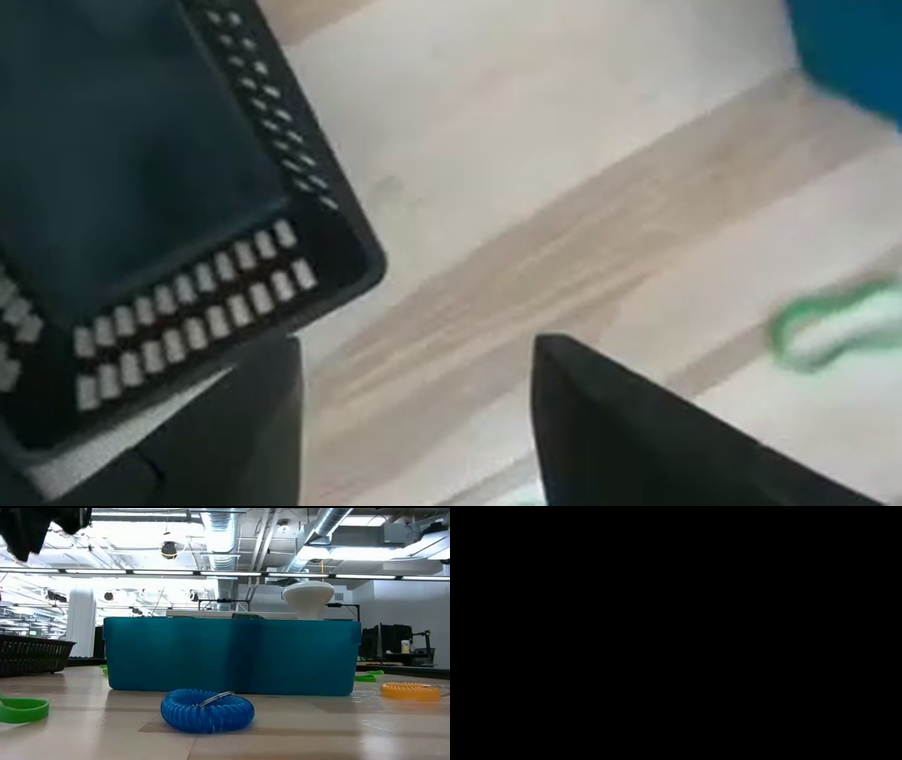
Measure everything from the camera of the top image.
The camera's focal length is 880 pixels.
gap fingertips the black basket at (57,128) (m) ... 0.184
